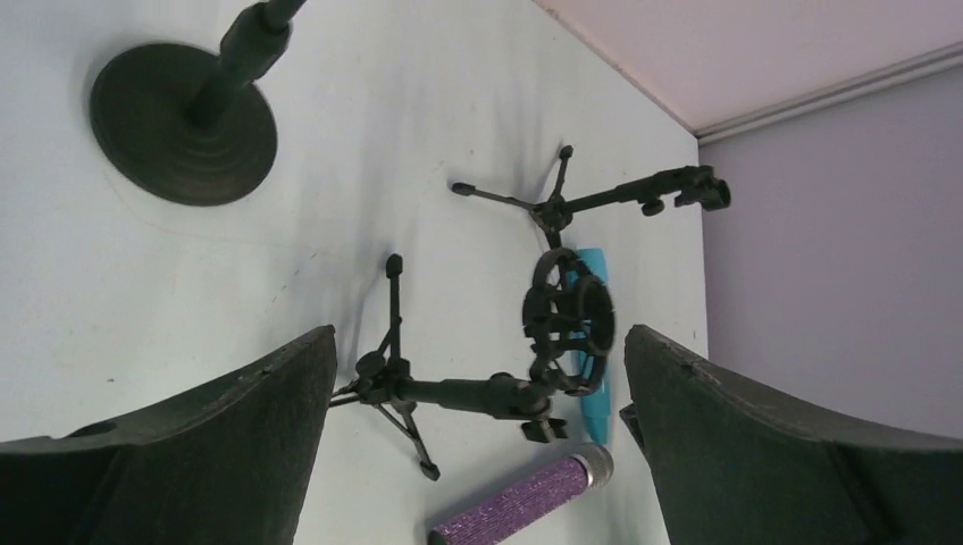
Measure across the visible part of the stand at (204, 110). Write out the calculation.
Physical size ≈ 10.5 cm
Edge pixels: (181, 45), (235, 199)
Size in the image = √((235 − 181)² + (199 − 45)²) = 163 px
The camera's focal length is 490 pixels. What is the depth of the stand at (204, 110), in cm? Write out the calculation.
Depth = focal length × physical size ÷ size in the image = 490 × 10.5 ÷ 163 = 31.6 cm
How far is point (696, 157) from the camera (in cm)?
93.5
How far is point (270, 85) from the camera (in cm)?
37.6
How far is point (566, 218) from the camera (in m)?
0.549
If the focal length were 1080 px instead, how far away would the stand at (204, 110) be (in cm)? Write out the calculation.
Depth = focal length × physical size ÷ size in the image = 1080 × 10.5 ÷ 163 = 69.6 cm
